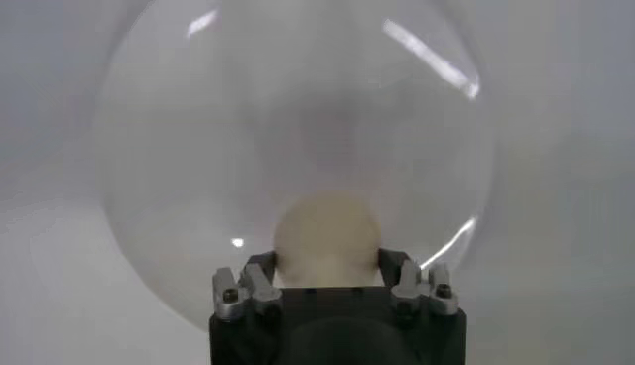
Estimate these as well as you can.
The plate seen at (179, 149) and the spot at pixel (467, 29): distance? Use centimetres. 26.9
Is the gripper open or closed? The gripper is open, with its fingers apart on either side of a rounded object.
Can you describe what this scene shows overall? A black gripper with silver-grey metal parts reaches in from the bottom edge, with a rounded, pale cream object between its fingers. Behind it is a large, round, shiny dish on a plain light grey surface. The picture is slightly blurry.
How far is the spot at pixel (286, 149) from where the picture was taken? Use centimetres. 27.3
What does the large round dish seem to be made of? It seems to be made of a smooth, glossy material, such as glazed ceramic, glass or plastic.
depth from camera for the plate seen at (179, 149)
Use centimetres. 26.3
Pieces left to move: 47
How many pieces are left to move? There are 47 pieces left to move.
